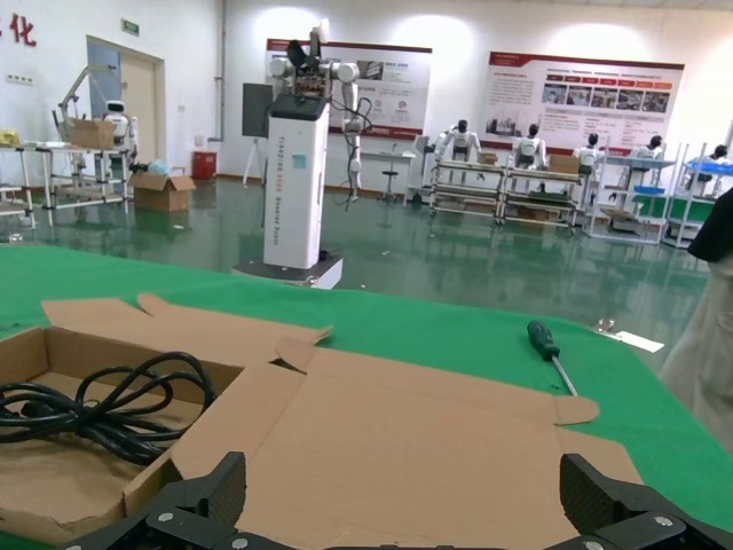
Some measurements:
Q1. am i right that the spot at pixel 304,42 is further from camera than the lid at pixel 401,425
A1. yes

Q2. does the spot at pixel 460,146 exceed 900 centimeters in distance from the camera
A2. no

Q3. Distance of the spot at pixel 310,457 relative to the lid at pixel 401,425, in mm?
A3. 85 millimeters

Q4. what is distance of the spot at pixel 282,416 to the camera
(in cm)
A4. 36.3 centimeters

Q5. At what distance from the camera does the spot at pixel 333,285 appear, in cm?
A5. 310.2 centimeters

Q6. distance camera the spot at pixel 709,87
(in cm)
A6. 583.0 centimeters

